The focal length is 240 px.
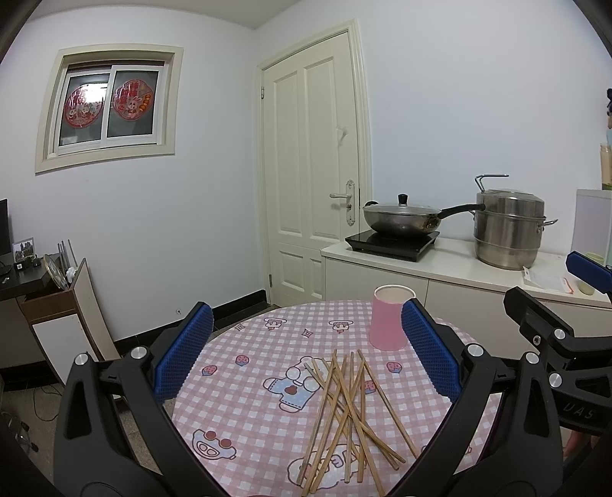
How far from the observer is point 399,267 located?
0.650 m

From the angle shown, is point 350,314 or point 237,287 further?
point 237,287

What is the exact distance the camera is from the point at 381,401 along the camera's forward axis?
0.273 meters

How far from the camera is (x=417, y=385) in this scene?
28.9cm

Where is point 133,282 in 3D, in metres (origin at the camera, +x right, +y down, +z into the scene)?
(-1.110, 0.303, 1.196)

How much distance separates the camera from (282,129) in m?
1.532

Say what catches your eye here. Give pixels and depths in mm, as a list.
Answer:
- cream panelled door (314,168): 1409 mm
- stacked steel steamer pot (509,229): 515 mm
- induction hob (392,245): 734 mm
- round table (268,382): 325 mm
- white counter (451,264): 628 mm
- lidded wok (402,222): 746 mm

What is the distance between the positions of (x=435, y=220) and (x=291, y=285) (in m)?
1.235

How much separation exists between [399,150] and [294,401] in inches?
43.01

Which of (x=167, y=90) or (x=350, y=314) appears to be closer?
(x=350, y=314)

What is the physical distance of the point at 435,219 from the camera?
0.709 meters

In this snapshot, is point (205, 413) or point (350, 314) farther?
point (350, 314)

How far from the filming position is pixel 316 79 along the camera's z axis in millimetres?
1259

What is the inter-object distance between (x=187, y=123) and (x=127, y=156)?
470mm

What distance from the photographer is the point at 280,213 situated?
1.684m

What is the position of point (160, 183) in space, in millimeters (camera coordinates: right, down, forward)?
(-934, -332, 1280)

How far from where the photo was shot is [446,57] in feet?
2.399

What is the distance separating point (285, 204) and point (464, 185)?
1.142m
